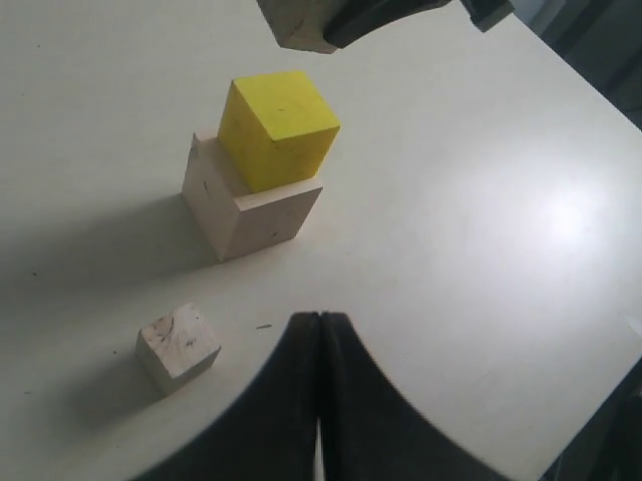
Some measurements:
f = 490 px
Suppose a pointer is wrongly resting on the small cube at 177,348 instead of the yellow cube at 279,127. To fix it, should it slide left or right in the picture?
right

A point further along the ray from the small cube at 177,348 past the yellow cube at 279,127 lies on which side of the yellow cube at 279,127, right or left?
right

